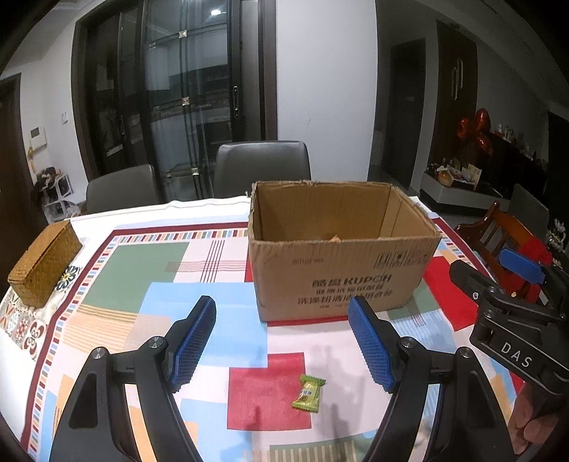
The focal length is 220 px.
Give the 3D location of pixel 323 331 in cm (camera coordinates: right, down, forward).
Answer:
(5.9, 12.7, 28.8)

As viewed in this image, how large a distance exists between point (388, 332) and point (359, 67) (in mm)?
1382

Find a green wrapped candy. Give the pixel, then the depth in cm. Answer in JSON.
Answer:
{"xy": [307, 392], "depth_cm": 20.7}

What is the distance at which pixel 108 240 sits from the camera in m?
0.473

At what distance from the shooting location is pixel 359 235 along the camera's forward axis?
0.387 m

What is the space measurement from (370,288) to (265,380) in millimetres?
177

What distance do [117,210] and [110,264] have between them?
1.096 feet

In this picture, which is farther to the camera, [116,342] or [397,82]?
[397,82]

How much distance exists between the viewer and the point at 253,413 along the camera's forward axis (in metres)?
0.194

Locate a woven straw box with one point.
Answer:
[44,262]

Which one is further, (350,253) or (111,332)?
(111,332)

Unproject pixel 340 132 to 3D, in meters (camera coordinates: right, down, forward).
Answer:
(0.354, -0.656, 1.162)

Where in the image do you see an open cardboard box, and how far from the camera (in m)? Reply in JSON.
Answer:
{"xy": [341, 270], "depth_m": 0.235}

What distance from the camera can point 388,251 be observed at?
0.723 ft

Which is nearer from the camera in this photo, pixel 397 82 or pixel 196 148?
pixel 196 148

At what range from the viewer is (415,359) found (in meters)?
0.063

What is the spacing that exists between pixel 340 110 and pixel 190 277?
1.201m

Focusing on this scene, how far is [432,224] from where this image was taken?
23.4 cm

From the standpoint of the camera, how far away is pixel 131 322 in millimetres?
284

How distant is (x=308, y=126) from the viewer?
1143mm
